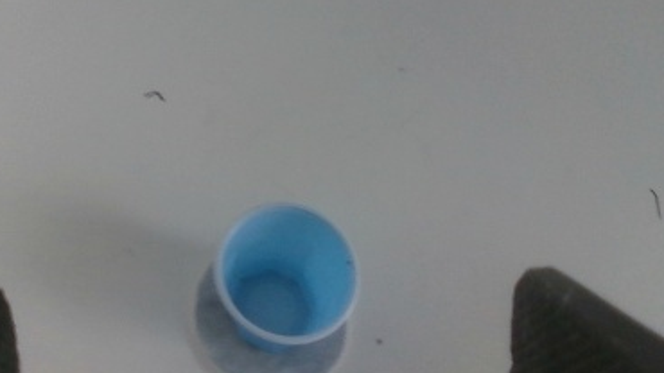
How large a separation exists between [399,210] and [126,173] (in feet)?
0.593

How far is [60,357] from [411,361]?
20.5 cm

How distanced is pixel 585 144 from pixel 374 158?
15.1 cm

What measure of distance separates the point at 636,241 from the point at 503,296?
0.338ft

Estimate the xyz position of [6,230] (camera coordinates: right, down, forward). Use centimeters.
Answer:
(-20.1, 2.8, 48.9)

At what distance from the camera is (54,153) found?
1.711 feet

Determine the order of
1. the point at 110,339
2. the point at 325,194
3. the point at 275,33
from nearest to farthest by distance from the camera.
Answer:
the point at 110,339 < the point at 325,194 < the point at 275,33

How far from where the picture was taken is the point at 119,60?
560mm

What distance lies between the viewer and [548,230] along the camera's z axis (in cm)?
55.4

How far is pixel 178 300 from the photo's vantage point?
489 mm

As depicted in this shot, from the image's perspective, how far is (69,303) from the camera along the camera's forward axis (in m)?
0.473

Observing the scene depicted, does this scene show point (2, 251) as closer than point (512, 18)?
Yes

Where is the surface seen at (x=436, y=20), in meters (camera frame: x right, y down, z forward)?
(0.079, -0.126, 0.620)

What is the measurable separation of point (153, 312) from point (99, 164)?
0.109m

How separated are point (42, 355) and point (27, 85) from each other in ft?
0.625

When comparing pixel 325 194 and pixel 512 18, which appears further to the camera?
pixel 512 18

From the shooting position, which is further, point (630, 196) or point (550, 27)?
point (550, 27)

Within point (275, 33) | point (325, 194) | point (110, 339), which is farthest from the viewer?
point (275, 33)

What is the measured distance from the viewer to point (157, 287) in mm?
491

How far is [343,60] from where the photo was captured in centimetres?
59.0

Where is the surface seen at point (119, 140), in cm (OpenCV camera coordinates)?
(-14.2, -3.0, 53.4)

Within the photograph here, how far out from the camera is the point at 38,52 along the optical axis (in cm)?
55.0

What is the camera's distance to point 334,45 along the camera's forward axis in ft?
1.951
